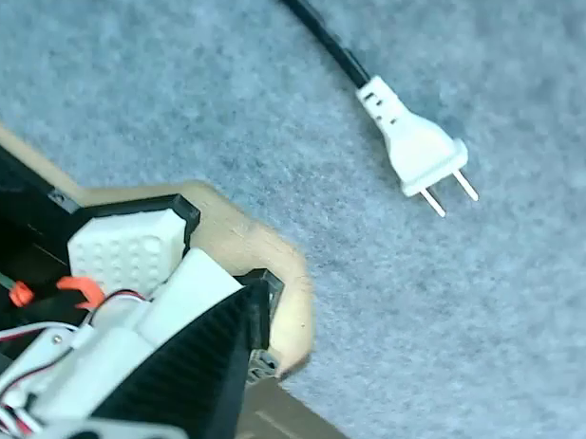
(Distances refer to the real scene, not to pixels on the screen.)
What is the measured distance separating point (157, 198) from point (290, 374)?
5.12 inches

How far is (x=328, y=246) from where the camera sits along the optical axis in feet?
0.603

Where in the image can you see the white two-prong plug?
(418, 150)

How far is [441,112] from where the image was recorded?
140 millimetres

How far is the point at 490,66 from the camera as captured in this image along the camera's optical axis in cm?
12.9

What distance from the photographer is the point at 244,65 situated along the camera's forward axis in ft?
0.472

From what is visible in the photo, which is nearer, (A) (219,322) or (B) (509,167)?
(A) (219,322)

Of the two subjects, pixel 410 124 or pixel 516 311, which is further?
pixel 516 311

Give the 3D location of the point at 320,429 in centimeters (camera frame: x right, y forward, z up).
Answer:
(1.8, 27.7, -13.5)

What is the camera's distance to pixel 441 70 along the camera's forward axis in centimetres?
13.2

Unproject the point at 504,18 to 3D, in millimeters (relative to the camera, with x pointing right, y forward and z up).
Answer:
(60, 120, 57)

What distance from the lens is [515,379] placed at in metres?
0.211

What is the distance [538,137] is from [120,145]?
0.507ft

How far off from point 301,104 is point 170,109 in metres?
0.050

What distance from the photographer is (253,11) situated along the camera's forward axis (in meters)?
0.133

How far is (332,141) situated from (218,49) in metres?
0.050

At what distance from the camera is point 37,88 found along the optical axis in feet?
0.548

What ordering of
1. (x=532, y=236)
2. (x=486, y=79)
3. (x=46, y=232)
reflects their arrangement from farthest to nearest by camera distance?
(x=46, y=232), (x=532, y=236), (x=486, y=79)
